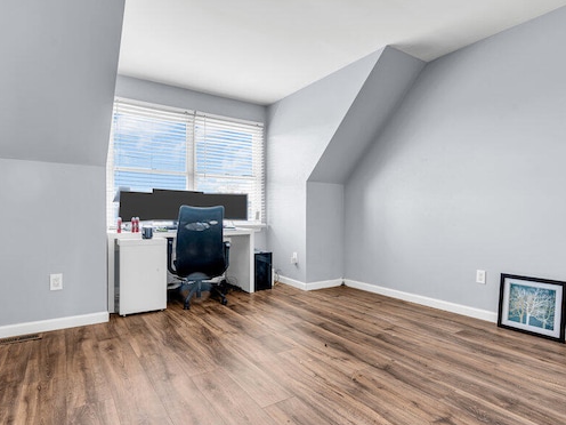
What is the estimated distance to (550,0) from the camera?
238cm

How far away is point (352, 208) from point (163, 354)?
275cm

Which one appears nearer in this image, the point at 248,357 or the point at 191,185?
the point at 248,357

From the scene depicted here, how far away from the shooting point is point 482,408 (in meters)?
1.59

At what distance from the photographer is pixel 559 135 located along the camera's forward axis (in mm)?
2485

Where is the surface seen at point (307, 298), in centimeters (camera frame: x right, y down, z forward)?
(26, 93, 355)

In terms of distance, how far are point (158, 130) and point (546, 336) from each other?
161 inches

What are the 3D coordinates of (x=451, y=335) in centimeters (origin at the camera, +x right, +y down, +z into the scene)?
(129, 94, 255)

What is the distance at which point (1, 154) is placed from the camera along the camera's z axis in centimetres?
234

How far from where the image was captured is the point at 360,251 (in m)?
4.00

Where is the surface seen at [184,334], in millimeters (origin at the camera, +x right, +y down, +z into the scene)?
(-755, 928, 2489)

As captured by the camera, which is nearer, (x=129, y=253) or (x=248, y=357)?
(x=248, y=357)

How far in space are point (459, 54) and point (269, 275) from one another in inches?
116

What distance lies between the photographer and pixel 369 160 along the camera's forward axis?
12.8 feet

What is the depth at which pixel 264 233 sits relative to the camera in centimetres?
455

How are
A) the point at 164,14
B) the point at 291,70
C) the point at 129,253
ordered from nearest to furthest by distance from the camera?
the point at 164,14 < the point at 129,253 < the point at 291,70

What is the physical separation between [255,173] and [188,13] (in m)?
2.31

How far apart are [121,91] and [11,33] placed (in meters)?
1.74

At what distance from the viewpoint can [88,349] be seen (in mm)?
2189

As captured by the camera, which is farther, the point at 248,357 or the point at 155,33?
the point at 155,33

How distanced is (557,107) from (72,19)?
3314mm

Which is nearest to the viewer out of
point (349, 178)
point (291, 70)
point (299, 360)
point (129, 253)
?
point (299, 360)

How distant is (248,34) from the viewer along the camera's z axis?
2.75 m
